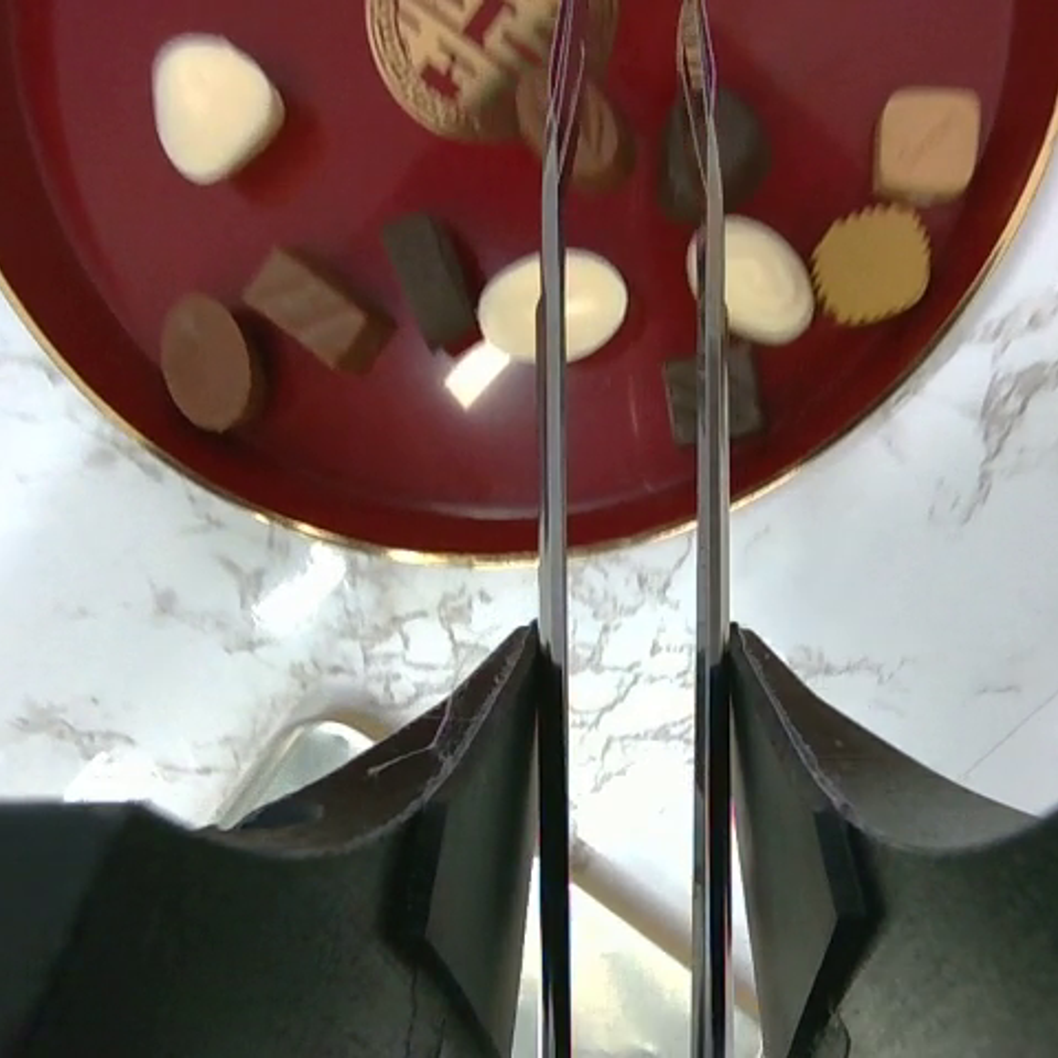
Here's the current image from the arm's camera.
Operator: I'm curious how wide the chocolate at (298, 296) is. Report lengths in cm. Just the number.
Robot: 2.0
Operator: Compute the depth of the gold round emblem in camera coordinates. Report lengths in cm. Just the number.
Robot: 23.7
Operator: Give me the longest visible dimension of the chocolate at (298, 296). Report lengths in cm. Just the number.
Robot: 3.7
